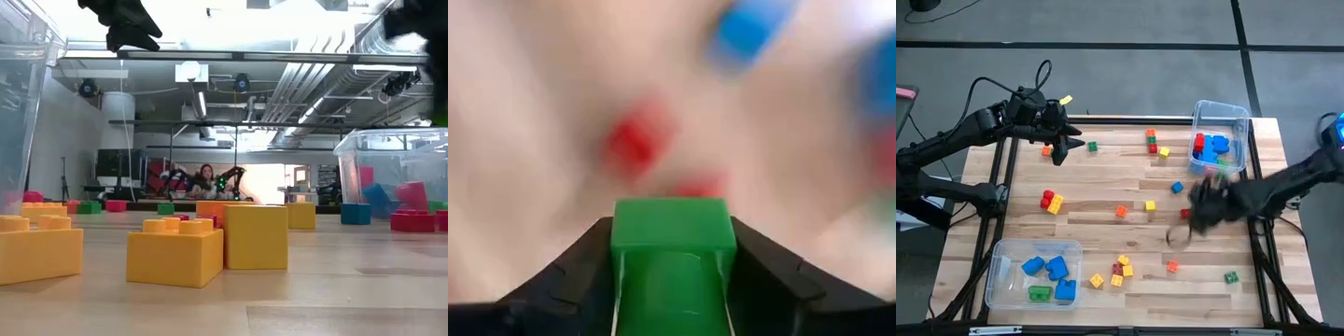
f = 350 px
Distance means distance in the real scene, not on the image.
What distance is there between the point at x=719, y=162 and the point at x=664, y=138? Tell me briefly. Answer: Around 4.2 centimeters.
What's the z-distance of the green block seen at x=672, y=263 from the camera? Tell me briefly. Answer: 8.2 centimeters or so.
Which is closer: the point at x=719, y=162, the point at x=628, y=297? Tell me briefly. Answer: Should be the point at x=628, y=297.
For this image, determine the depth of the point at x=691, y=212. Tell me briefly. Answer: It's 9.4 centimeters away.
How far does the point at x=740, y=207 lie from the point of view of this shot? Tell me briefly. Answer: Looks like 25.3 centimeters.
